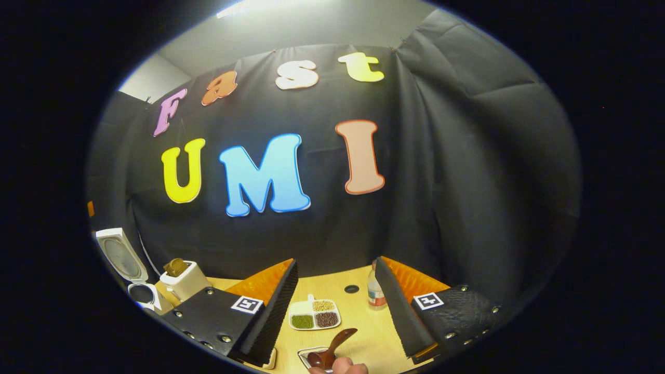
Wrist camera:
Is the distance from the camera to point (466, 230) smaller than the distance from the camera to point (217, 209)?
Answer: yep
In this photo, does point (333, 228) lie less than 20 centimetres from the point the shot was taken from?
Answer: nope
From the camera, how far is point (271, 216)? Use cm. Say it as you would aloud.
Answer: fifty-six centimetres
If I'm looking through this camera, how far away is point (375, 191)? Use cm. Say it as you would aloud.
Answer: sixty-one centimetres
